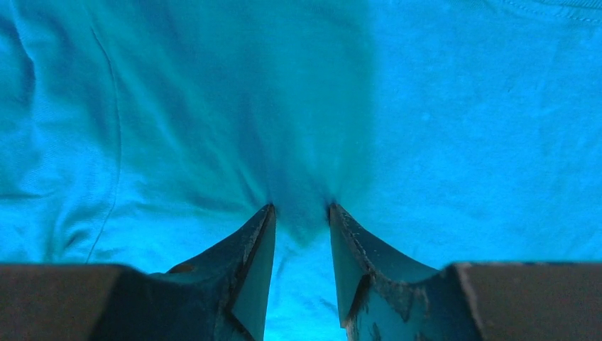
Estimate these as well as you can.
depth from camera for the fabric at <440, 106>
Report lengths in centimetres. about 12.9cm
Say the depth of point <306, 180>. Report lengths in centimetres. about 14.1cm
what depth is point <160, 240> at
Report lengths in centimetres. about 15.0cm
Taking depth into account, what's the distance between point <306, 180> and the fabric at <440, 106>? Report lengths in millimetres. about 66mm
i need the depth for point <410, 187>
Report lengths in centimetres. about 14.5cm
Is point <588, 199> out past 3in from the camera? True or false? true
